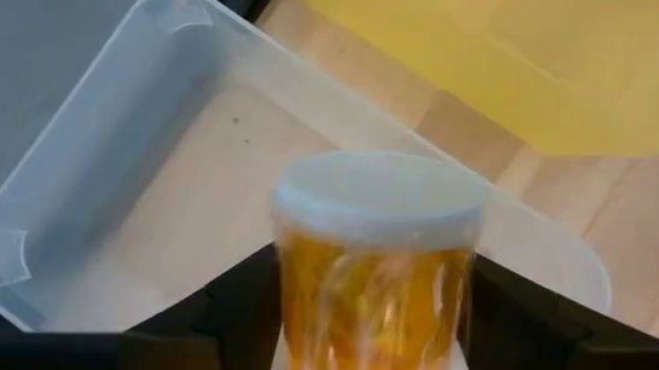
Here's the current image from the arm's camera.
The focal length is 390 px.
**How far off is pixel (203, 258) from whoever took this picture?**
~18.5 centimeters

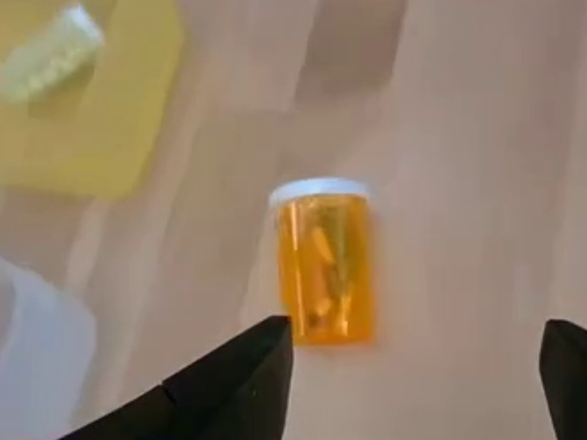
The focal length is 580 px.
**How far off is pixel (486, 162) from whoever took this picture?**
~27.1 centimeters

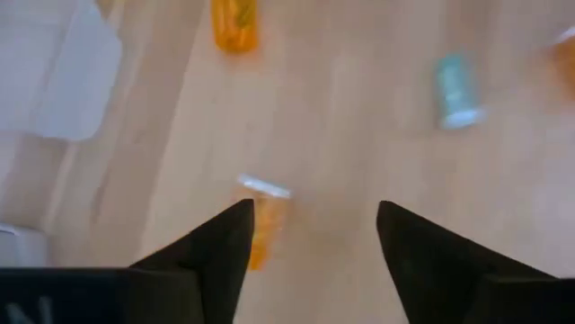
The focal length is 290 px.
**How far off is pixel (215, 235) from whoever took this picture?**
~7.5 centimeters

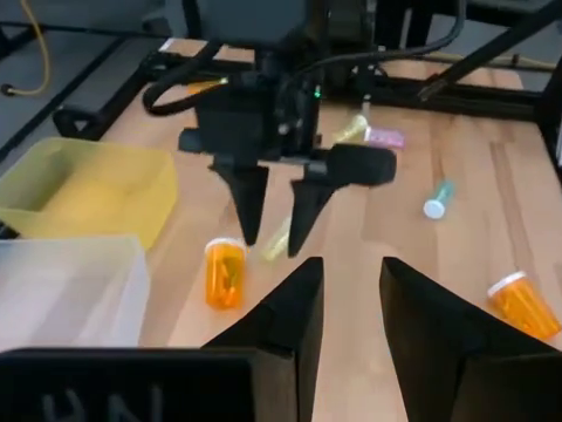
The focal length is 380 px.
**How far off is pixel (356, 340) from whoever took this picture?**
~38.9 centimeters

